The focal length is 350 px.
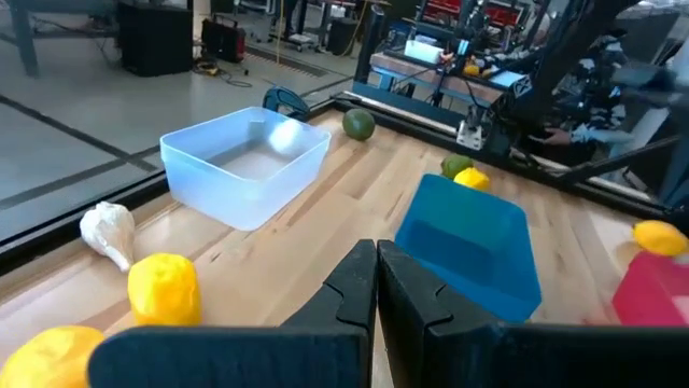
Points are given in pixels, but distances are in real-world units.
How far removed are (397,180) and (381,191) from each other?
0.057 meters

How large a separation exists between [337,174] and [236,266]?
0.243m

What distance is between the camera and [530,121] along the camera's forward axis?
0.651 meters

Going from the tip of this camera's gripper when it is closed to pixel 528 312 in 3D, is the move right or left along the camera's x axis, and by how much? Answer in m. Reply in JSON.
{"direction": "right", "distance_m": 0.131}

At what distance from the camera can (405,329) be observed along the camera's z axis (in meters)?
0.072

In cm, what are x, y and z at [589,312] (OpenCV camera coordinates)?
(27.0, 12.8, 38.4)

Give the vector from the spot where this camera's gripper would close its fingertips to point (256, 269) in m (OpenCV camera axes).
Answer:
(-0.094, 0.049, 0.216)

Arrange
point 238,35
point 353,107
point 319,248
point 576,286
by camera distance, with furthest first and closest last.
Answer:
point 238,35
point 353,107
point 576,286
point 319,248

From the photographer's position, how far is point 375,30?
315.5 centimetres

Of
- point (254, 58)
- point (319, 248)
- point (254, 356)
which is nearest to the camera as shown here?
point (254, 356)

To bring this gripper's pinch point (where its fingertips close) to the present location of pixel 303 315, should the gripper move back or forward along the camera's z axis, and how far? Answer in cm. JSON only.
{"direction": "back", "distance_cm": 4.8}

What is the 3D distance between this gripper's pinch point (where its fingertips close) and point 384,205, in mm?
374

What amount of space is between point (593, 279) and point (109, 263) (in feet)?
1.769

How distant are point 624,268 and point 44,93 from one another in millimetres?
3359

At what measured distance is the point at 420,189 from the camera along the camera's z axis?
1.428 feet

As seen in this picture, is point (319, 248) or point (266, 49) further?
point (266, 49)

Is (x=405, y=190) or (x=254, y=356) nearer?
(x=254, y=356)

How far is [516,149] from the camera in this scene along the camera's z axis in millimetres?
721

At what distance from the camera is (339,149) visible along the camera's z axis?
0.609m

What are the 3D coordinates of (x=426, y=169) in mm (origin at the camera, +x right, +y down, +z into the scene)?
(142, -48, 617)

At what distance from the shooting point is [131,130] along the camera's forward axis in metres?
2.333

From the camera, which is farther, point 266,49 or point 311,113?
point 266,49

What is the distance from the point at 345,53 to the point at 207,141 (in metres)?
5.817

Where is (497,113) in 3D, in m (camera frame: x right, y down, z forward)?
(0.302, -0.166, 0.693)

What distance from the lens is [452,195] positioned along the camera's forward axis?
17.20 inches

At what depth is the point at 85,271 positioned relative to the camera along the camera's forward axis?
0.280m

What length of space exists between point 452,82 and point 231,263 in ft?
5.156
